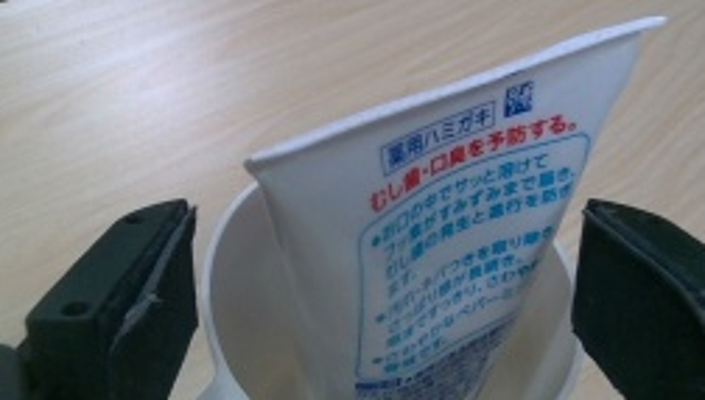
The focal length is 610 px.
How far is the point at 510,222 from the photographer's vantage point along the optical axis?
0.079m

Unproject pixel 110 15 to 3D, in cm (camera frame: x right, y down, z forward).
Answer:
(-13.4, -10.2, 32.8)

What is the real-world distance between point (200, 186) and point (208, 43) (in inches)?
3.99

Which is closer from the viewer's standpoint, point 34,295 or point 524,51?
point 34,295

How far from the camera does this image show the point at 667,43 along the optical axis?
35.8 cm

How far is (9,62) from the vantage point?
29.5 cm

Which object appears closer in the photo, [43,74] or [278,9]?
[43,74]

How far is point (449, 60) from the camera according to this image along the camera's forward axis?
1.083 feet

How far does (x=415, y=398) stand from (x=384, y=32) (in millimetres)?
280

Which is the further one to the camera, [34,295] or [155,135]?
[155,135]

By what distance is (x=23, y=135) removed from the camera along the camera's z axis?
26.5 cm

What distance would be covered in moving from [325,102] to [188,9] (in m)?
0.107

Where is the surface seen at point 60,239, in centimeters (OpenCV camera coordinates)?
(-11.5, 1.5, 23.2)

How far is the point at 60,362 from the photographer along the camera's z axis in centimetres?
6.4

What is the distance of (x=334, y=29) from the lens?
340 mm

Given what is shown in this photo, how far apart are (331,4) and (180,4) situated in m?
0.087

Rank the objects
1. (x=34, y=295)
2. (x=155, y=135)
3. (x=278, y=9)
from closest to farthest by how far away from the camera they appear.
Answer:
(x=34, y=295), (x=155, y=135), (x=278, y=9)

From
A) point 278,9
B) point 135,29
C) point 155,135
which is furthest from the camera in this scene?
point 278,9

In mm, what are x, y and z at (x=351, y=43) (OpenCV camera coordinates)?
(-1, -86, 332)

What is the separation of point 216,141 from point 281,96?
0.142ft

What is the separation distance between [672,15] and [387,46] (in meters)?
0.186

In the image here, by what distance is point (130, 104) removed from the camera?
11.19 inches

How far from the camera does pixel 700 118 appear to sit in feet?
1.038
